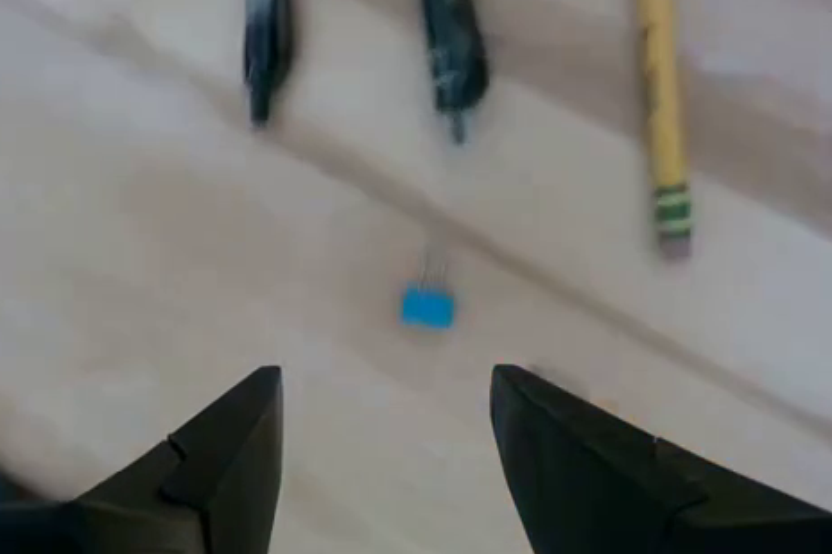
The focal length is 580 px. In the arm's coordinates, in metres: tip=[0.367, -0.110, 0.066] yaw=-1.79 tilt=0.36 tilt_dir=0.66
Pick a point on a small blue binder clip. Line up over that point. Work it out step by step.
Small blue binder clip: at (427, 307)
Spot straight below the gripper: (434, 321)
Gap right in the image ~ -0.002 m
Gap up in the image ~ 0.004 m
Image right, in the arm's axes = (cos(yaw), sin(yaw)) = (cos(-1.79), sin(-1.79)) = (-0.217, -0.976)
Image up, in the arm's axes = (-sin(yaw), cos(yaw)) = (0.976, -0.217)
Move = gap right * image right + gap up * image up = -0.002 * (-0.217, -0.976) + 0.004 * (0.976, -0.217) = (0.004, 0.001) m
Target = tip + move = (0.367, -0.110) + (0.004, 0.001) = (0.371, -0.109) m
Distance to move = sqrt(0.004**2 + 0.001**2) = 0.004 m
Lined up already (within 0.02 m)? 0.004 < 0.02, so yes
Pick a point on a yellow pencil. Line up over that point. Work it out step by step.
Yellow pencil: at (662, 101)
Spot straight below the gripper: (434, 321)
Gap right in the image ~ 0.058 m
Gap up in the image ~ 0.060 m
Image right, in the arm's axes = (cos(yaw), sin(yaw)) = (cos(-1.79), sin(-1.79)) = (-0.217, -0.976)
Image up, in the arm's axes = (-sin(yaw), cos(yaw)) = (0.976, -0.217)
Move = gap right * image right + gap up * image up = 0.058 * (-0.217, -0.976) + 0.060 * (0.976, -0.217) = (0.046, -0.070) m
Target = tip + move = (0.367, -0.110) + (0.046, -0.070) = (0.413, -0.180) m
Distance to move = sqrt(0.046**2 + (-0.070)**2) = 0.084 m
Lined up already (within 0.02 m)? 0.084 >= 0.02, so no
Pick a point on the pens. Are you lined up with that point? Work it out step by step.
Pens: at (266, 27)
Spot straight below the gripper: (434, 321)
Gap right in the image ~ -0.049 m
Gap up in the image ~ 0.086 m
Image right, in the arm's axes = (cos(yaw), sin(yaw)) = (cos(-1.79), sin(-1.79)) = (-0.217, -0.976)
Image up, in the arm's axes = (-sin(yaw), cos(yaw)) = (0.976, -0.217)
Move = gap right * image right + gap up * image up = -0.049 * (-0.217, -0.976) + 0.086 * (0.976, -0.217) = (0.095, 0.029) m
Target = tip + move = (0.367, -0.110) + (0.095, 0.029) = (0.462, -0.081) m
Distance to move = sqrt(0.095**2 + 0.029**2) = 0.099 m
Lined up (within 0.02 m)? 0.099 >= 0.02, so no
